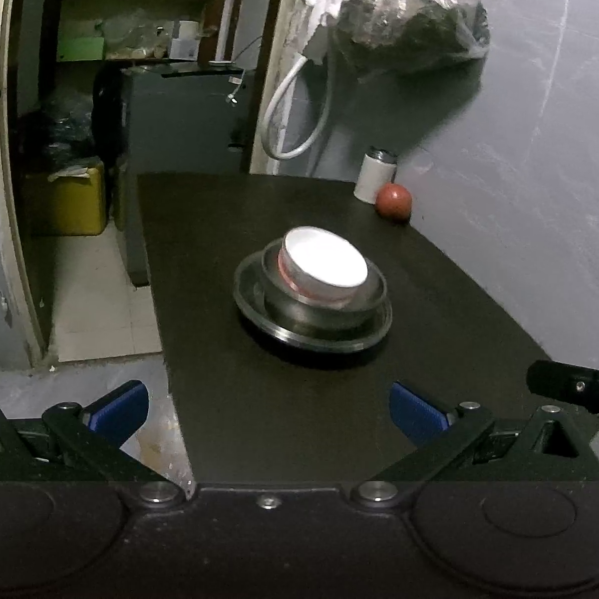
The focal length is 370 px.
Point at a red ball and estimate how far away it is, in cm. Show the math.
Position in the image: (393, 200)
Opposite edges: (375, 197), (412, 207)
Size in pixels = √((412 - 375)² + (207 - 197)²) = 38 px
Physical size ≈ 7.1 cm
Depth = focal length × physical size / size in pixels = 370 × 7.1 / 38 = 69.1 cm
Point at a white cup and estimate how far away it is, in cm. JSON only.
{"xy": [374, 174], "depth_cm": 69.0}
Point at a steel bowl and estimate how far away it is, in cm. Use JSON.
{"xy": [357, 307], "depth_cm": 33.2}
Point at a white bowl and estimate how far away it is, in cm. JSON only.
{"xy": [325, 261], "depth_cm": 34.6}
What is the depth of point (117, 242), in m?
1.739
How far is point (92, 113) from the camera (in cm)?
154.0
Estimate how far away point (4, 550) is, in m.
0.033
